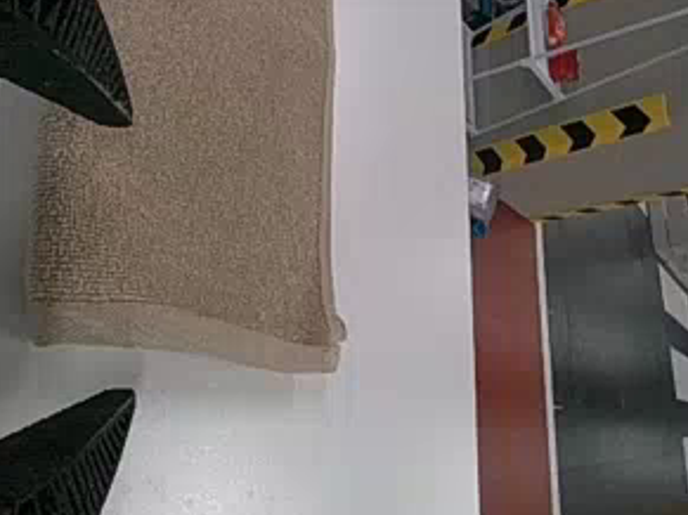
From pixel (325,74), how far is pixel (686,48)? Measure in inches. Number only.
74.9
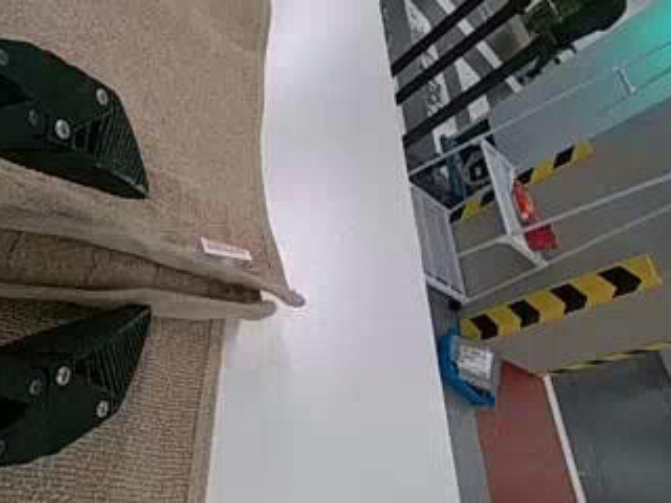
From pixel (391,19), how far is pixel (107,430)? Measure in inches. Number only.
152.2
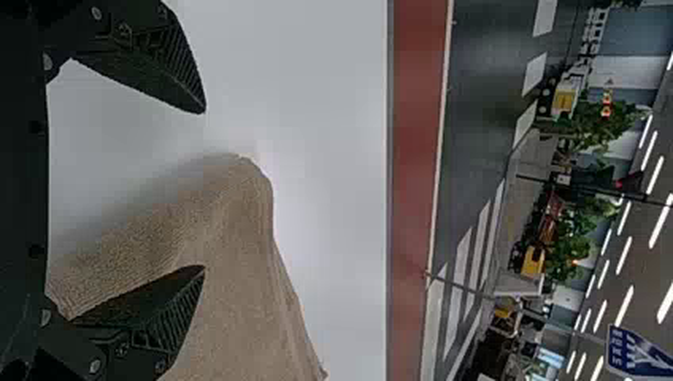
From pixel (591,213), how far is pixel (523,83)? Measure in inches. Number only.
243.4
